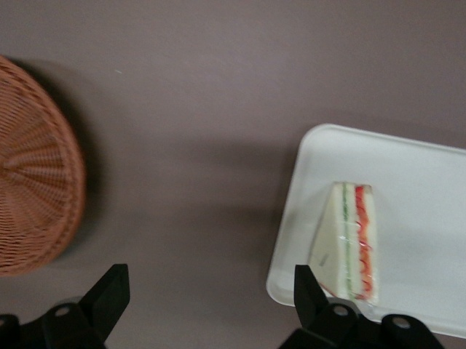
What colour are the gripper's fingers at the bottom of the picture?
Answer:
Black
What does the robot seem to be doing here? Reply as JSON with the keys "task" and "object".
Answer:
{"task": "picking up or placing food", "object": "sandwich"}
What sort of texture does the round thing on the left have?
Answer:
Woven, like wicker
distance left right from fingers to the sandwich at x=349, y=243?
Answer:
right by 14.3 centimetres
